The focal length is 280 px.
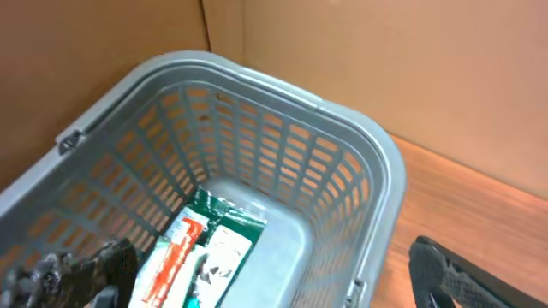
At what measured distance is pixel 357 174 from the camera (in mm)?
299

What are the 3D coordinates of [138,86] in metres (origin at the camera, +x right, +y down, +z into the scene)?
(-0.142, -0.070, 0.287)

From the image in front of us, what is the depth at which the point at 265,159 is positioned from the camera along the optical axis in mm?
397

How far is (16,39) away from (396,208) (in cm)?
36.9

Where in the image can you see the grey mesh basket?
(377, 180)

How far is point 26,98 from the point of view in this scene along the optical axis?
0.28 metres

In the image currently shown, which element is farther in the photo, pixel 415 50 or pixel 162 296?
pixel 415 50

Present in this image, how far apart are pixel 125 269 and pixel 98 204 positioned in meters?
0.27

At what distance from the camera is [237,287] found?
1.365 ft

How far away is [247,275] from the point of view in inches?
16.78

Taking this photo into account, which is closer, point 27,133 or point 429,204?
point 27,133

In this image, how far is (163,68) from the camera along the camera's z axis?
0.30 meters

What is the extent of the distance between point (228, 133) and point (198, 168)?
106 millimetres

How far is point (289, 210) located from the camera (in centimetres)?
47.2

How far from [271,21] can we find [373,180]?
417 millimetres

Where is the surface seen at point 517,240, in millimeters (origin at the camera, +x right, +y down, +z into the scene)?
(447, 159, 506)

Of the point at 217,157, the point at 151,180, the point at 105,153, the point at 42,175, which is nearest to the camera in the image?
the point at 42,175

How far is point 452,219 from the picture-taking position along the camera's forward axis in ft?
1.72
